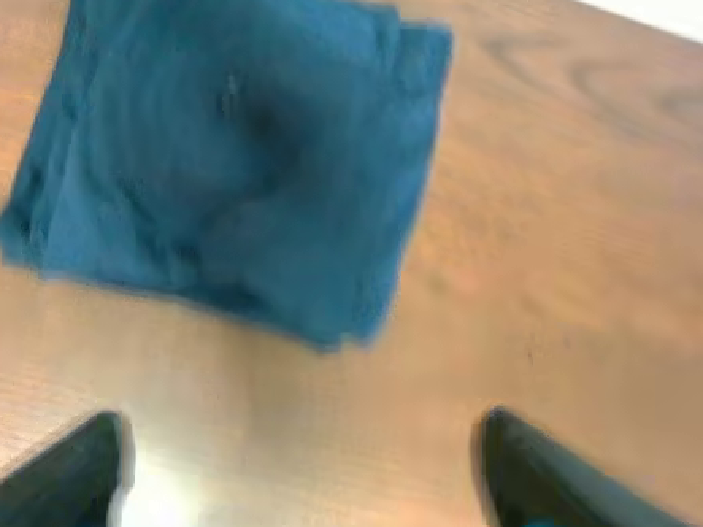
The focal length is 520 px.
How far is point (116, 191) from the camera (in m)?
0.320
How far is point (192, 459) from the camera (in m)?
0.349
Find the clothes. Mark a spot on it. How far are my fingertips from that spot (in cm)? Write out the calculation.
Where the fingertips would meet: pixel (299, 435), depth ≈ 9.5 cm
Clothes: pixel (229, 156), depth ≈ 31.8 cm
Ahead = object depth − fingertip depth = 31.8 − 9.5 = 22.3 cm
Right of the fingertips ≈ -4.6 cm
Down from the fingertips ≈ -9.4 cm
Straight-line distance = √(ahead² + right² + down²) = √(22.3² + (-4.6)² + (-9.4)²) = 24.6 cm
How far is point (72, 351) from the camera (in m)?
0.349
